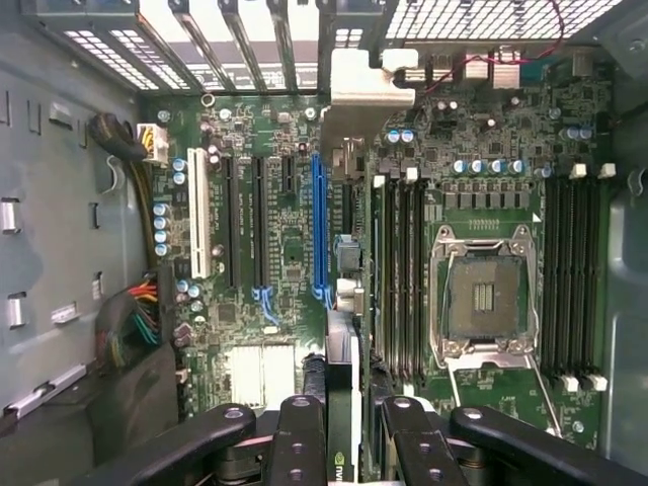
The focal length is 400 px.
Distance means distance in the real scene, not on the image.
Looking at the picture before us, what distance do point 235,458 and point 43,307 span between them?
13.6 centimetres

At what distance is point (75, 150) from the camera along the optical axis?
20.1 cm

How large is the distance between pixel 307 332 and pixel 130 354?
0.114 m

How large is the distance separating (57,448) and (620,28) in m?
0.333

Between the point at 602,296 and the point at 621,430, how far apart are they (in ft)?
0.309

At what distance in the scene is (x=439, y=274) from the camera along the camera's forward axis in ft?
0.921

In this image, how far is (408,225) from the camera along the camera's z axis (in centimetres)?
27.6

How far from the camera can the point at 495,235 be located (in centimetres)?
28.1

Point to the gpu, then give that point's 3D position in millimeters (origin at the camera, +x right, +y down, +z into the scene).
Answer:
(342, 354), at (7, 36, 134)

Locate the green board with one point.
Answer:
[272,203]

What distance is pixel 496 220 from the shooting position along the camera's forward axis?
280 mm

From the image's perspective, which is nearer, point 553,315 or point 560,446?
point 560,446

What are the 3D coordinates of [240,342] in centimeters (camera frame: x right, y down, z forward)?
(-5.9, 6.7, 28.2)

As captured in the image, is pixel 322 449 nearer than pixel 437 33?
Yes

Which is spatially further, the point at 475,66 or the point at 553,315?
the point at 553,315

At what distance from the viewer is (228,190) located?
0.884ft

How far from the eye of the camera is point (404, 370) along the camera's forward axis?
0.283 metres

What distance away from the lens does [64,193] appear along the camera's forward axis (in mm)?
192

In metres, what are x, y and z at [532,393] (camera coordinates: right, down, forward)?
(0.154, 0.107, 0.291)
